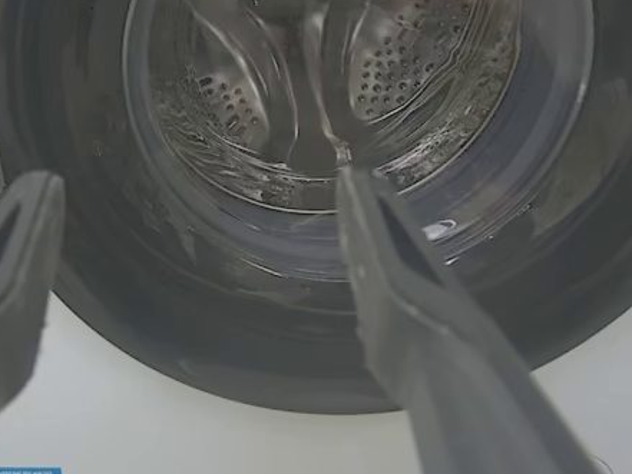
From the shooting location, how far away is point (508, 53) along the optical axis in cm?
51.7

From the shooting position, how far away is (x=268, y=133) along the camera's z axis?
21.11 inches

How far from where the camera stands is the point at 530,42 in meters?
0.508

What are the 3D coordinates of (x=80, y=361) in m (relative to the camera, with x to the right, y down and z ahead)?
(-0.184, 0.098, 0.546)

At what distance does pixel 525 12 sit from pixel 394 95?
4.19 inches

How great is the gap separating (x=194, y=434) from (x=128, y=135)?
267 millimetres

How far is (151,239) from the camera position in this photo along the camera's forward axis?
487mm

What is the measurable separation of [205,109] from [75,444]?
302 millimetres

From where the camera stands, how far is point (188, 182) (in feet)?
1.690

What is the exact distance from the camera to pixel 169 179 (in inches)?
19.80

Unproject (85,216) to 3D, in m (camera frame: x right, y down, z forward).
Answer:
(-0.153, -0.012, 0.452)

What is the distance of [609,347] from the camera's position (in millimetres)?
604

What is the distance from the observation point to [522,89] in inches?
20.73

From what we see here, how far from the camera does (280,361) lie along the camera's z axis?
1.741ft

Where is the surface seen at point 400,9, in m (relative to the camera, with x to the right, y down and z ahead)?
(0.058, -0.160, 0.495)

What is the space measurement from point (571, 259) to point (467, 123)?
4.80 inches
